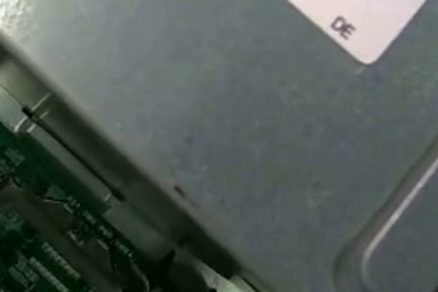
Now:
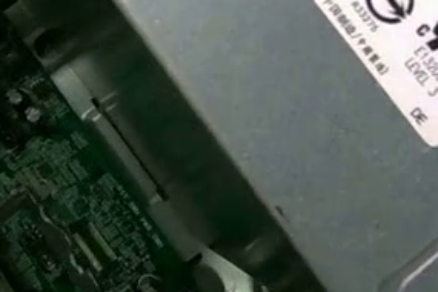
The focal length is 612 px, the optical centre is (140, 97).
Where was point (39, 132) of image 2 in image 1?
out of view
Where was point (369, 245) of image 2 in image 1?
[310, 212]
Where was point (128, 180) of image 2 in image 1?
[77, 188]
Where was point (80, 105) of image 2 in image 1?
[11, 118]
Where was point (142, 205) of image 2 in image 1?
[97, 212]
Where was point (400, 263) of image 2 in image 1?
[356, 228]
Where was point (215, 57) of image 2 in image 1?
[56, 3]
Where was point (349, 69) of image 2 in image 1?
out of view
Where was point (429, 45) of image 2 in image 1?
out of view
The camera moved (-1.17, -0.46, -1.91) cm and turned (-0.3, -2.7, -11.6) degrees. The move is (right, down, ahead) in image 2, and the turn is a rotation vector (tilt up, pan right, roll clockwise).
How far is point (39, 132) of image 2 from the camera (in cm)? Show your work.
Match in image 1: out of view, so can't triangulate
Depth ≈ 21.0 cm
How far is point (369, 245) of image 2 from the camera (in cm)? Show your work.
Match in image 1: (310, 212)
Lens distortion: small
With the camera's turn undone = (310, 212) rotated by (0.3, 2.7, 11.6) degrees = (314, 245)
Shift in x = 314 - 369 = -55 px
Pixels from centre = 314 - 140 = 174 px
Depth = (focal length × move right - pixels from centre × move ahead) / shift = (612 × (-1.17) - 174 × (-1.91)) / (-55) = (-716.04 - (-332.34)) / (-55) = -383.7 / (-55) = 7.0 cm
